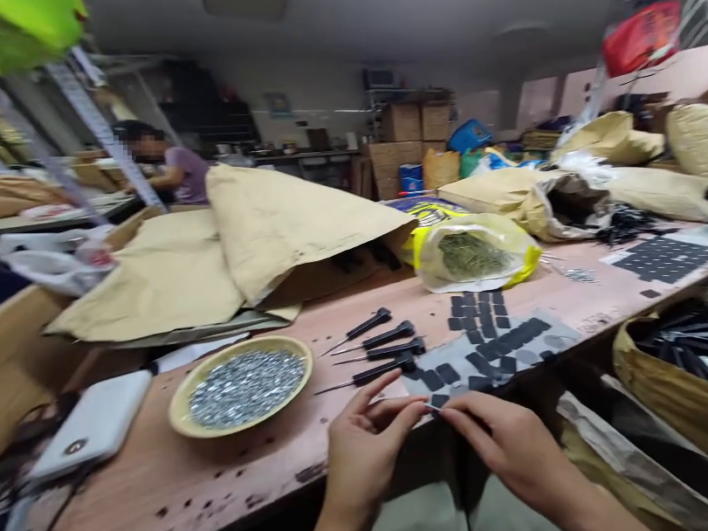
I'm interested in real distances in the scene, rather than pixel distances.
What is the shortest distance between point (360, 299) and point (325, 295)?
8.8 centimetres

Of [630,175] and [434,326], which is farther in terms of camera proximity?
[630,175]

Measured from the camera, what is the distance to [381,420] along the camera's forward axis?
0.31m

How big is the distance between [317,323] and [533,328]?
0.43m

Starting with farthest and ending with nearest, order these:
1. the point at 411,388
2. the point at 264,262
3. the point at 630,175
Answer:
the point at 630,175 → the point at 264,262 → the point at 411,388

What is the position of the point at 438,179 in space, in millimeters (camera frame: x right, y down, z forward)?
(781, -1074, 2382)

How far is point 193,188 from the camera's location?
6.324ft

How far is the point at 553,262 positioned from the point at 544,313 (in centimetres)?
25.5

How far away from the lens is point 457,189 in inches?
37.79

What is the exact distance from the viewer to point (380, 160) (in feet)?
8.54

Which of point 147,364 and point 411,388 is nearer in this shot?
point 411,388

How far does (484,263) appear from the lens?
67.9 cm

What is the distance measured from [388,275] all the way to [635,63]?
5.745 feet

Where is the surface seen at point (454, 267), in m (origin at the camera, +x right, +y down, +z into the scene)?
(0.274, 0.009, 0.714)

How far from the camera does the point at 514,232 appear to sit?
623 millimetres

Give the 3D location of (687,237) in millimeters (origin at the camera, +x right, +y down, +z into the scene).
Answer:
(1037, -108, 647)

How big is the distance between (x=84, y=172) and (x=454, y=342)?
2.53 metres

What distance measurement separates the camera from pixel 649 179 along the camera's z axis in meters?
0.83

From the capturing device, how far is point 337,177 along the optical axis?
13.131ft

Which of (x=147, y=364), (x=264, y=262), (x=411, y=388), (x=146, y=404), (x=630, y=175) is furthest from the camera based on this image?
(x=630, y=175)

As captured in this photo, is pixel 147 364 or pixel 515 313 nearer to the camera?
pixel 515 313

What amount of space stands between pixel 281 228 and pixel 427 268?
43.9 cm

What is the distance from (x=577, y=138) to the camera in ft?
3.61
